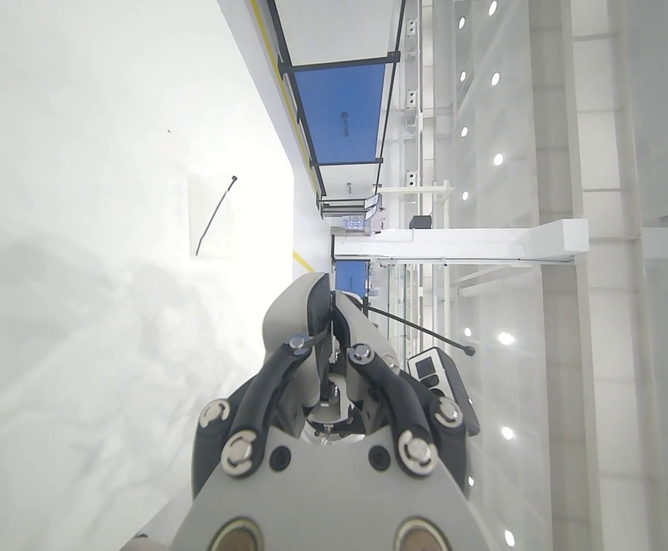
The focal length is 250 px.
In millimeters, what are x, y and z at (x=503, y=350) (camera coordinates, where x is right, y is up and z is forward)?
(2749, -945, 3744)

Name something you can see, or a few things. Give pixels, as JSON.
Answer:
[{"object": "zip tie", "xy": [418, 328]}]

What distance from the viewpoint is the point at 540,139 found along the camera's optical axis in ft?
10.220

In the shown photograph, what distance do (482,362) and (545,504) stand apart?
1949 millimetres

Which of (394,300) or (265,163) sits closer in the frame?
(265,163)

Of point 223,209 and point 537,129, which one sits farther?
point 537,129

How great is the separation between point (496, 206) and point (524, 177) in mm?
567

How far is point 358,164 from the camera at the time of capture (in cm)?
300.5

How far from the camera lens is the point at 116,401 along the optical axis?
0.178 metres

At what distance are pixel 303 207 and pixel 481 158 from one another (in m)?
3.525

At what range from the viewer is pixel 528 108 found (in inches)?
126.49

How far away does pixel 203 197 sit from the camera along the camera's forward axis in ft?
0.916

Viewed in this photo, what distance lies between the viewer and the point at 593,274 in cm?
236.7

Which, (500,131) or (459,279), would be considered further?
(459,279)

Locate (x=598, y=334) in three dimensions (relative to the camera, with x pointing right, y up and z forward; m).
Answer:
(2.697, -0.434, 2.311)

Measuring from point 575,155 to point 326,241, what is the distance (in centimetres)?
341.7

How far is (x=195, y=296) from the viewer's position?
0.879 ft

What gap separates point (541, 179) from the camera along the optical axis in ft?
10.196
